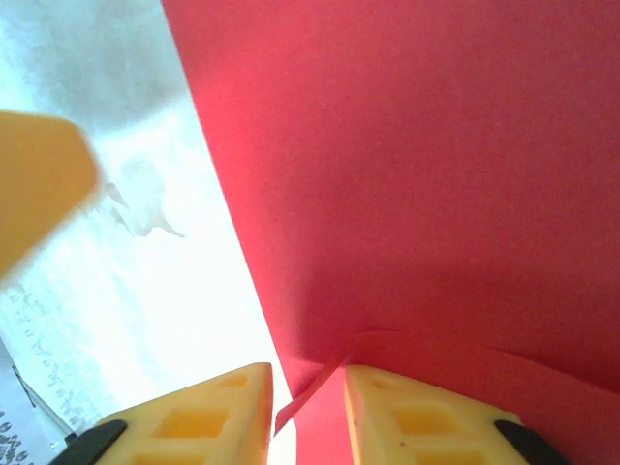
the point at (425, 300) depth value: 71 mm
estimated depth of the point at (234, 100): 82 mm
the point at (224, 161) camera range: 92 mm
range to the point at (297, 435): 114 mm
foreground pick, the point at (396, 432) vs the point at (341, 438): The point at (396, 432)
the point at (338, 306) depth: 86 mm
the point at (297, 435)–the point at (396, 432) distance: 64 mm
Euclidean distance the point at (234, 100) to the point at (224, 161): 16 mm
